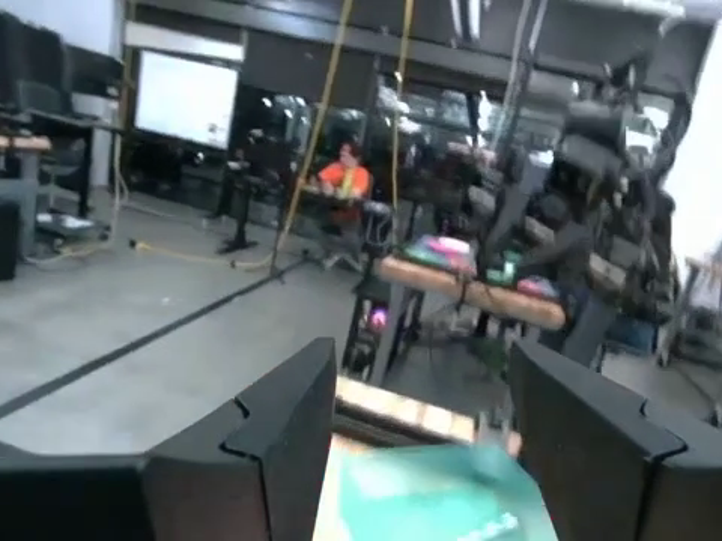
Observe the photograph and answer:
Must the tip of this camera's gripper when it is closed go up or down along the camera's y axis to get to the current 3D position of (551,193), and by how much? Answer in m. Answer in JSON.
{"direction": "up", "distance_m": 0.095}

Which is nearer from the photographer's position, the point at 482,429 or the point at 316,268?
the point at 482,429

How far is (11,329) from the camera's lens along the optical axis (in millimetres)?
2516

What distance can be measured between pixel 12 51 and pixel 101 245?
1.559 metres

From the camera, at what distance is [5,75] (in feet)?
12.287

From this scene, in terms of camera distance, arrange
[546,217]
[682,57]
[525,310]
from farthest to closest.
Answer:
1. [682,57]
2. [525,310]
3. [546,217]

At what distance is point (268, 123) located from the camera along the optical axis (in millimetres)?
5016

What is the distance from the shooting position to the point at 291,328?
130.26 inches

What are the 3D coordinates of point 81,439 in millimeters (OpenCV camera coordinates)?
(-1046, 636, 1846)

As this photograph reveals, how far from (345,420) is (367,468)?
6.19 inches

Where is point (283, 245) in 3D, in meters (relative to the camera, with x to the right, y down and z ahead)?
(-0.774, -0.250, 4.952)

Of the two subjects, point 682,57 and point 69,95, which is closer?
point 69,95

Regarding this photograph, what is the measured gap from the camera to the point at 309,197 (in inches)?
182.53

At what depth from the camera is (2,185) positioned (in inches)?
122.43

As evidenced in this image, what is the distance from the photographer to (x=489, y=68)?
4597 mm

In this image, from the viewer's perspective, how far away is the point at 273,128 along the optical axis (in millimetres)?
5018

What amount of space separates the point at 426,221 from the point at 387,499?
423.0 cm

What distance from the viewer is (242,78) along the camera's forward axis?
5.036m

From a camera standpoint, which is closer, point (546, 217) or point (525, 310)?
point (546, 217)

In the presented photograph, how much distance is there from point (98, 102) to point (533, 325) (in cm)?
367.7

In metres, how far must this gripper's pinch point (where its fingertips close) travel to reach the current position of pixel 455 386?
2.563

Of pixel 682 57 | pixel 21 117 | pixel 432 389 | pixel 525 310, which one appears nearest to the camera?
pixel 525 310

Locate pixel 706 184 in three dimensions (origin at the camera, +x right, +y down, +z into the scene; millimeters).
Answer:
(3089, -775, 4215)

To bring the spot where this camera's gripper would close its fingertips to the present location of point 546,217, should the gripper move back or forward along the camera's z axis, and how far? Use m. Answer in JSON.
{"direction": "forward", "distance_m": 0.353}

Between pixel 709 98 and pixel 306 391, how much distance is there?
5.331m

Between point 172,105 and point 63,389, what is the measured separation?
3.865 metres

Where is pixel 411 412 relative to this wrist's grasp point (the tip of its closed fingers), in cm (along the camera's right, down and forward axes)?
(7.9, 24.0, 77.8)
